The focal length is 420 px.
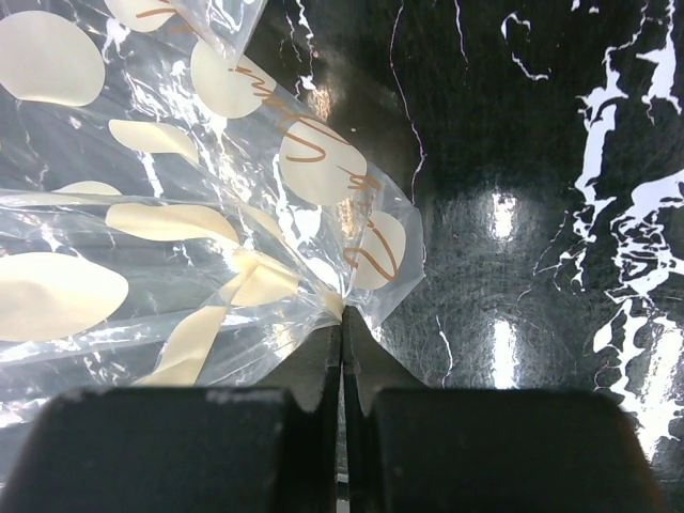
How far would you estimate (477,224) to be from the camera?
16.8 centimetres

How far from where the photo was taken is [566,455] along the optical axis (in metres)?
0.030

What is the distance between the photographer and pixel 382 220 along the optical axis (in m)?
0.167

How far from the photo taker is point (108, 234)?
0.198m

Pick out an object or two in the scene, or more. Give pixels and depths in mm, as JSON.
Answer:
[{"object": "bag", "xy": [161, 214], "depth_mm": 194}]

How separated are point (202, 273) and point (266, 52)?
0.100 m

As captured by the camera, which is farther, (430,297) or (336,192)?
(430,297)

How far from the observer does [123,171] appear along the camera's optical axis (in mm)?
195

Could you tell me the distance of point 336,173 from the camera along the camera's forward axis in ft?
0.553

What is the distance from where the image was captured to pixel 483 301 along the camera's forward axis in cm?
18.7

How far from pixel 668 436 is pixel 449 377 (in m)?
0.104

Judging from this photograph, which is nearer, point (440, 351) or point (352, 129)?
point (352, 129)

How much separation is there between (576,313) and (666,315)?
0.032m

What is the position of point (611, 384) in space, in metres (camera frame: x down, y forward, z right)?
(0.057, 0.190, 0.122)

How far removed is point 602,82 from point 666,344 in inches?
4.42

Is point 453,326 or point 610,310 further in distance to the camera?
point 453,326

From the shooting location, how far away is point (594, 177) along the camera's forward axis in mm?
145

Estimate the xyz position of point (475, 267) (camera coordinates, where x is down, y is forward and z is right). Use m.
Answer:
(0.003, 0.179, 0.055)
